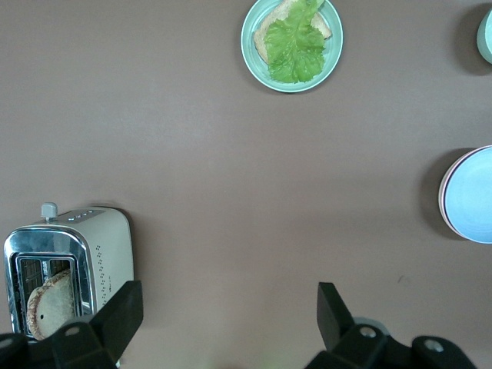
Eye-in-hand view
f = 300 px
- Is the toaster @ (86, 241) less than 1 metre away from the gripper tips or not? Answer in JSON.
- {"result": true}
